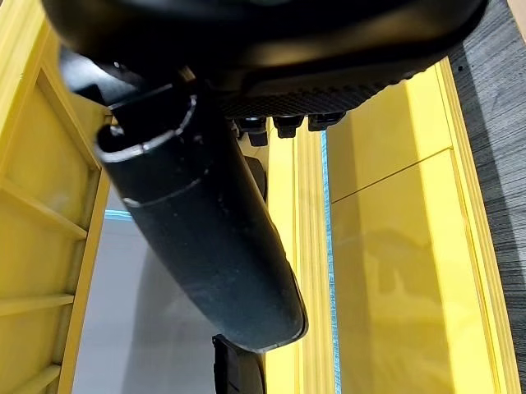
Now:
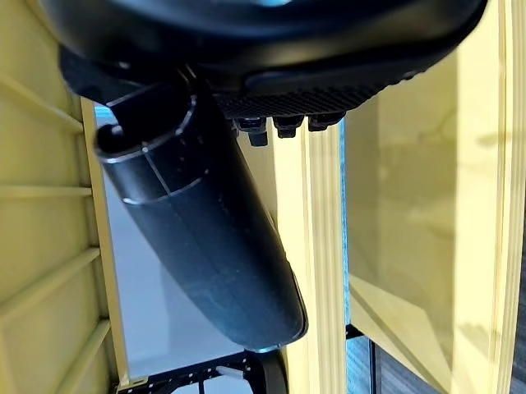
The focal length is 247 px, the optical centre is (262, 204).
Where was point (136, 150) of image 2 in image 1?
on the gripper
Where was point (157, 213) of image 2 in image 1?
on the gripper
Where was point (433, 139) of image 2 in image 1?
[422, 279]
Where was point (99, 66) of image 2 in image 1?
on the gripper
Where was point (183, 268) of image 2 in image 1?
on the gripper
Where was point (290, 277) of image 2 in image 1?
on the gripper
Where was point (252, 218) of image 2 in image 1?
on the gripper
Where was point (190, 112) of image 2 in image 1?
on the gripper
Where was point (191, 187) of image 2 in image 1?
on the gripper
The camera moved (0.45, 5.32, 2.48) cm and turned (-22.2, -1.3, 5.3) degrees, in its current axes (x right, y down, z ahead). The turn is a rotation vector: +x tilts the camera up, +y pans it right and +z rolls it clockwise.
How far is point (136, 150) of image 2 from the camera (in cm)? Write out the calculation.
In image 1: it moves with the camera, so can't triangulate
Depth ≈ 5.4 cm
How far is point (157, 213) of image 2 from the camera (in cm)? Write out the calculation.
In image 1: it moves with the camera, so can't triangulate
Depth ≈ 6.0 cm
